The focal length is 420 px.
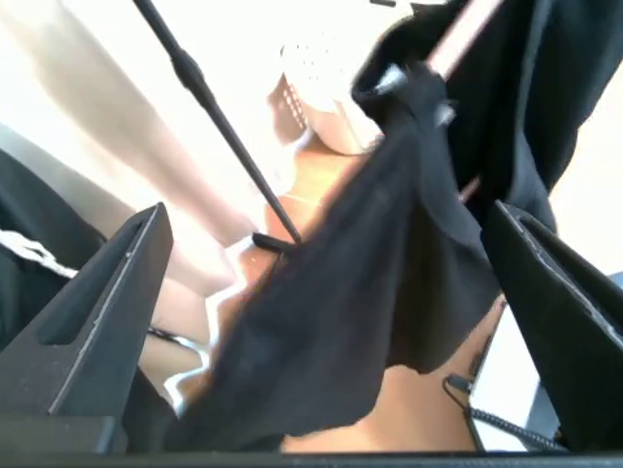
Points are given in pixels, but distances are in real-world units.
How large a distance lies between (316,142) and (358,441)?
930 millimetres

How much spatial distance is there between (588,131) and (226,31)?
1051 mm

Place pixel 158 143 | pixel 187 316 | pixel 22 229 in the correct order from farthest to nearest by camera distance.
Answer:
pixel 187 316 → pixel 158 143 → pixel 22 229

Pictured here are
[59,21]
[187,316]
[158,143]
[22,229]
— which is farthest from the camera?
[187,316]

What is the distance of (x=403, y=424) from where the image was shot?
105.7 centimetres

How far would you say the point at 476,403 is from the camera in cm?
85.4

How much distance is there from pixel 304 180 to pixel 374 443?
2.653 ft

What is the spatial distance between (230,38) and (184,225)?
16.84 inches

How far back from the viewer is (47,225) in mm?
500

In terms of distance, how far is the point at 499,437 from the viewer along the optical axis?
2.759ft

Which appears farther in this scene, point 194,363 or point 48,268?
point 194,363

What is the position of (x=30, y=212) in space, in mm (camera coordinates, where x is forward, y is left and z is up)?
(481, 329, 25)

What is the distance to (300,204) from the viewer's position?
1373 mm

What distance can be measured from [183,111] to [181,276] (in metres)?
0.384

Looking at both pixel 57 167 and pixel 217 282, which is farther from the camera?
pixel 217 282

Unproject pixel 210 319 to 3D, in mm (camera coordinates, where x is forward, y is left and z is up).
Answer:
(1227, 295, -248)

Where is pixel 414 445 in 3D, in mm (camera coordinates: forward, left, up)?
(1026, -250, -512)

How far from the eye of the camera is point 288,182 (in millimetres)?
1395

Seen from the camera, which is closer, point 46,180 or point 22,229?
point 22,229

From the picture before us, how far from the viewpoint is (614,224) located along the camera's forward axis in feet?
3.677

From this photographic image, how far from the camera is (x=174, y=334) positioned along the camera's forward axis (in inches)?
42.20

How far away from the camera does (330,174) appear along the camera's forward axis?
139.2 cm

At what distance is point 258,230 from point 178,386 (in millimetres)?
513
